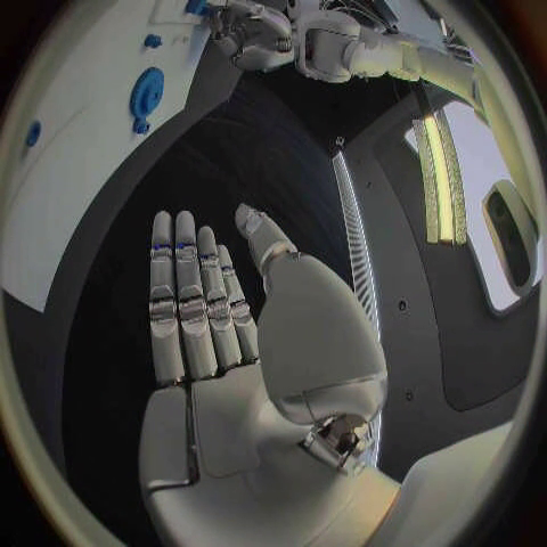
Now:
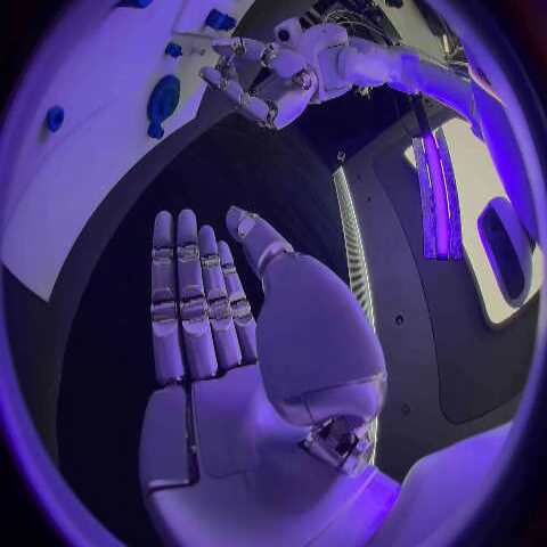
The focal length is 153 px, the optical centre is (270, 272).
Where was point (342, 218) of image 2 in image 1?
[343, 205]
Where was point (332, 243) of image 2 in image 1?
[333, 230]
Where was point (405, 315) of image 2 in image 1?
[407, 300]
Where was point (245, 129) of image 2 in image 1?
[240, 118]
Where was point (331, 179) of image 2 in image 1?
[330, 165]
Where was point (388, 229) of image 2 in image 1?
[389, 214]
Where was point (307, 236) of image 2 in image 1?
[307, 224]
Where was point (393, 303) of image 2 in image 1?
[396, 290]
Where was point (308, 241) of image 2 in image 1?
[308, 230]
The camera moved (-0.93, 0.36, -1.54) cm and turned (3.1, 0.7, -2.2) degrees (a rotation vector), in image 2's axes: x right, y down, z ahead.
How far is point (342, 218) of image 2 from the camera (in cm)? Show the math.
In image 1: (343, 205)
Lens distortion: too large to triangulate
Depth by eye ≈ 215.5 cm
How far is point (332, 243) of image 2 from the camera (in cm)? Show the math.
In image 1: (333, 230)
Lens distortion: too large to triangulate
Depth by eye ≈ 168.6 cm
